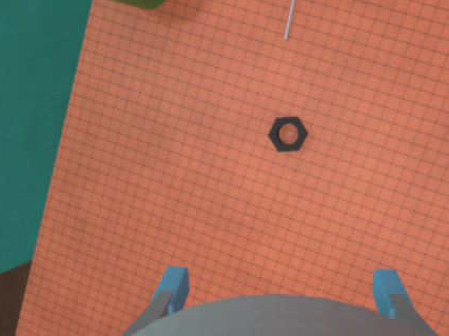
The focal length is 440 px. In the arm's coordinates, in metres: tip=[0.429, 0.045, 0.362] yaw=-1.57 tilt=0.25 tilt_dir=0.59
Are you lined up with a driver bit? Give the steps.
Driver bit: pixel (289, 19)
Where the gripper would land: (321, 182)
Error right in the picture ~ -0.031 m
Error up in the picture ~ 0.153 m
Picture right, in the arm's axes = (cos(yaw), sin(yaw)) = (cos(-1.57), sin(-1.57)) = (0.001, -1.000)
Picture up, in the arm's axes = (-sin(yaw), cos(yaw)) = (1.000, 0.001)
Move = error right * picture right + error up * picture up = -0.031 * (0.001, -1.000) + 0.153 * (1.000, 0.001) = (0.153, 0.031) m
Goal = tip + move = (0.429, 0.045) + (0.153, 0.031) = (0.582, 0.076) m
Length of the move = sqrt(0.153**2 + 0.031**2) = 0.156 m
Lined up (within 0.02 m)? 0.156 >= 0.02, so no
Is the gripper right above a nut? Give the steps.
Nut: pixel (277, 128)
Where the gripper would land: (321, 182)
Error right in the picture ~ -0.040 m
Error up in the picture ~ 0.053 m
Picture right, in the arm's axes = (cos(yaw), sin(yaw)) = (cos(-1.57), sin(-1.57)) = (0.001, -1.000)
Picture up, in the arm's axes = (-sin(yaw), cos(yaw)) = (1.000, 0.001)
Move = error right * picture right + error up * picture up = -0.040 * (0.001, -1.000) + 0.053 * (1.000, 0.001) = (0.053, 0.040) m
Goal = tip + move = (0.429, 0.045) + (0.053, 0.040) = (0.482, 0.085) m
Length of the move = sqrt(0.053**2 + 0.040**2) = 0.066 m
Lined up (within 0.02 m)? 0.066 >= 0.02, so no
